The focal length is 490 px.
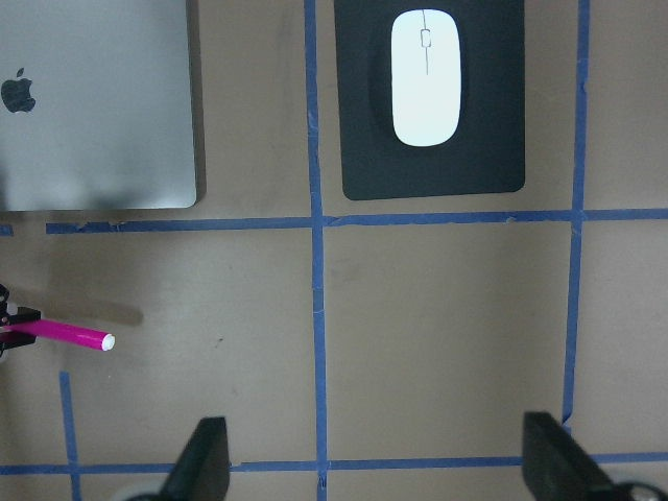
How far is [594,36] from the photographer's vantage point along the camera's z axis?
41.9cm

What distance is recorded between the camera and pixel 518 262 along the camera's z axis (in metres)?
0.45

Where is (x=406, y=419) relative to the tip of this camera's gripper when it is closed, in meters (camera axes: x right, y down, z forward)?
(0.056, 0.106, 0.311)

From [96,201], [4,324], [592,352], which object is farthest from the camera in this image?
[592,352]

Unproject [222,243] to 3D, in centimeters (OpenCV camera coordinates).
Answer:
(-10.4, -0.6, 44.6)

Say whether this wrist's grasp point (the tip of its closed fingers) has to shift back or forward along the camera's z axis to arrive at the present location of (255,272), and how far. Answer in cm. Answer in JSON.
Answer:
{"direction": "forward", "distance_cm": 29.0}

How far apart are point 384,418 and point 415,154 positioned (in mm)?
252

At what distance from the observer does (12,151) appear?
427 millimetres

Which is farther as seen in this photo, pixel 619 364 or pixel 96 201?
pixel 619 364

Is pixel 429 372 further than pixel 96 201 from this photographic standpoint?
Yes

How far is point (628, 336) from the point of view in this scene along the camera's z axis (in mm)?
459

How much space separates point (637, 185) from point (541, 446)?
1.285ft

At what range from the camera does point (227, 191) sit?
1.441 ft

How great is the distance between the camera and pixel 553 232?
44.4 cm

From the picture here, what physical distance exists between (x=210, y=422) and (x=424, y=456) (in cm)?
38.9

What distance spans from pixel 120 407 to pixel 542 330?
1.347ft

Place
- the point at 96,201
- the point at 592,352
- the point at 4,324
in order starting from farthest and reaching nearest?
the point at 592,352 > the point at 96,201 > the point at 4,324

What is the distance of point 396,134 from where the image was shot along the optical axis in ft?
1.42

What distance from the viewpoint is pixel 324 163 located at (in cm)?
43.6

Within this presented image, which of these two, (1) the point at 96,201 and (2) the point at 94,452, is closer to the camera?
(1) the point at 96,201

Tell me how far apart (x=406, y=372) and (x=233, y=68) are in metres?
0.32

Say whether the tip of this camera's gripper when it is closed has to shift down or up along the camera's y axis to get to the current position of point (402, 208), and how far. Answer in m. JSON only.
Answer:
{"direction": "up", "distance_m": 0.096}

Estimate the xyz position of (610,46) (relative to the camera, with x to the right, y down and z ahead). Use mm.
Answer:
(239, -178, 421)

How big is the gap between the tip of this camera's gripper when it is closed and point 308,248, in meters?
0.29

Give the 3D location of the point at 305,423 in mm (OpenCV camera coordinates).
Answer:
(-30, 168, 472)

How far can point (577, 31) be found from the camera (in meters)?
0.42

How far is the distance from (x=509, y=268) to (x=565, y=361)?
4.21 inches
